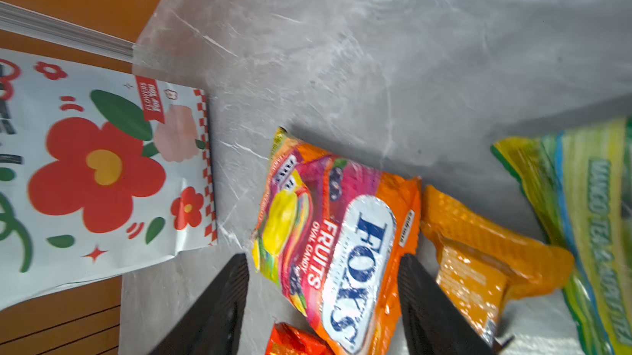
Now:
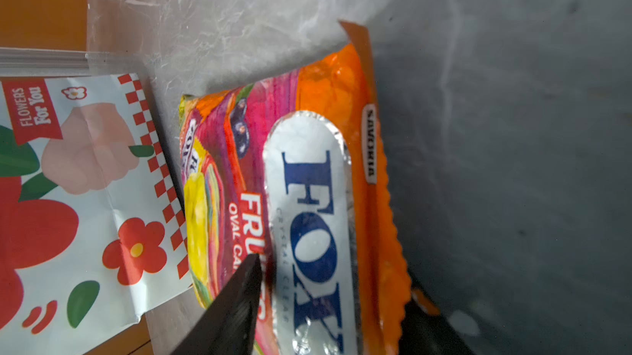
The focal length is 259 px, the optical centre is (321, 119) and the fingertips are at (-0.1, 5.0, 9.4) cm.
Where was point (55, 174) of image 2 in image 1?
[159, 145]
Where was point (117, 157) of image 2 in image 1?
[189, 144]
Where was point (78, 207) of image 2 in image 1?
[166, 170]
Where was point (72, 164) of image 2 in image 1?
[167, 141]
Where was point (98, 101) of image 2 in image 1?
[183, 104]
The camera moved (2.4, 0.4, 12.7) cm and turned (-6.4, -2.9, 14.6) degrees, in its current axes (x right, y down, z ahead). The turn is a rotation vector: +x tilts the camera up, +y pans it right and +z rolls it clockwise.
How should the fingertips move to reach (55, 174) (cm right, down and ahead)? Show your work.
Match in image 1: (159, 145)
Lens distortion: small
Corrected for the turn = (159, 145) rotated by (6.4, 2.9, -14.6) degrees = (186, 153)
Disparity in x = 186 - 55 = 131 px
Pixels from centre = 186 - 321 = -135 px
Depth = (focal length × move right - pixels from centre × move ahead) / disparity = (259 × 2.4 - (-135) × 12.7) / 131 = (621.6 - (-1714.5)) / 131 = 2336.1 / 131 = 17.8 cm
Right of the camera ≈ -18.3 cm
Down from the camera ≈ 3.6 cm
Offset = (right, down, depth) - fingertips = (-18.3, 3.6, 17.8) - (-0.1, 5.0, 9.4) = (-18.2, -1.4, 8.4) cm
If I closed now, would that point be between the fingertips? no
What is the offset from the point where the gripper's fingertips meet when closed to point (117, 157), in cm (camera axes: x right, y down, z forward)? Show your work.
Match in image 1: (189, 144)
Lens distortion: small
Corrected for the turn = (189, 144) rotated by (6.4, 2.9, -14.6) degrees = (213, 145)
Disparity in x = 213 - 117 = 96 px
Pixels from centre = 213 - 321 = -108 px
Depth = (focal length × move right - pixels from centre × move ahead) / disparity = (259 × 2.4 - (-108) × 12.7) / 96 = (621.6 - (-1371.6)) / 96 = 1993.2 / 96 = 20.8 cm
Right of the camera ≈ -16.4 cm
Down from the camera ≈ 2.8 cm
Offset = (right, down, depth) - fingertips = (-16.4, 2.8, 20.8) - (-0.1, 5.0, 9.4) = (-16.3, -2.2, 11.4) cm
If I closed now, would that point be between the fingertips? no
